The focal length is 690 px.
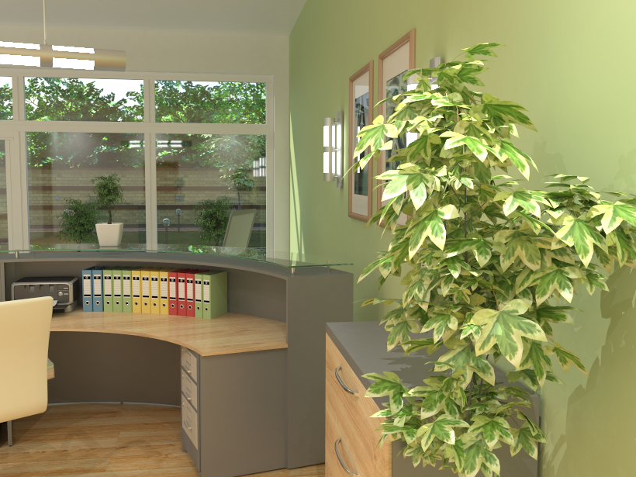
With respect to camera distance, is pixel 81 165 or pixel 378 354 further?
pixel 81 165

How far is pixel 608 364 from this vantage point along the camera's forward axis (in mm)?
1684

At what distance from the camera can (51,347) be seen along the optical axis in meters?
4.87

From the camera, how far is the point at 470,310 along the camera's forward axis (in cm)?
149

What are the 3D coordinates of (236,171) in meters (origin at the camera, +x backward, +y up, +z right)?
(-9.36, 0.91, -1.10)

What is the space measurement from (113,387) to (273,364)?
1740mm

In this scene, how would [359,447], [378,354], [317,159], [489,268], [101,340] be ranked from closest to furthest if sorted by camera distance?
[489,268] < [359,447] < [378,354] < [101,340] < [317,159]

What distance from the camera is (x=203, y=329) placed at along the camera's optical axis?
411 cm

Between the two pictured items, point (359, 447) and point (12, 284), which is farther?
point (12, 284)

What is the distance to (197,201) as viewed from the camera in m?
9.31

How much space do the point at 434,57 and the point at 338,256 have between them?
2.68 meters

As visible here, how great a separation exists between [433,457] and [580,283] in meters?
0.67

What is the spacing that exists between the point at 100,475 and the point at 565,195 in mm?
3176

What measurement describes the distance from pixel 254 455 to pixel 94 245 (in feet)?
6.51

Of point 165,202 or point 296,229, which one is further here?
point 165,202

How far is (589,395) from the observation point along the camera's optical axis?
1771 millimetres

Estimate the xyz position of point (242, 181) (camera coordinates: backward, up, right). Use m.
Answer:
(-9.38, 0.77, -1.03)

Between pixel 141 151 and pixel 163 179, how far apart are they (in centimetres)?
46

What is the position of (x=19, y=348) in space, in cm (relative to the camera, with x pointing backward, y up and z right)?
(-322, -51, -139)

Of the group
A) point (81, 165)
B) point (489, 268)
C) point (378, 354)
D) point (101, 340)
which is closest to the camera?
point (489, 268)

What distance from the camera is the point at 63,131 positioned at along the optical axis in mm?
8974

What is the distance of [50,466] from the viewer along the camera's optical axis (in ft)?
12.7

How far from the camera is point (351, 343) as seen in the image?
2663 millimetres
